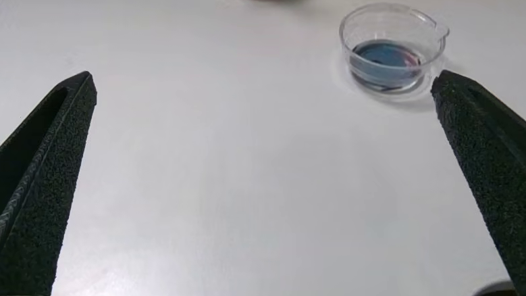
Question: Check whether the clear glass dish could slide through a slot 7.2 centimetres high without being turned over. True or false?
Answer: true

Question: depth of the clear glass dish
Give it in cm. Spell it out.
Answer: forty-one centimetres

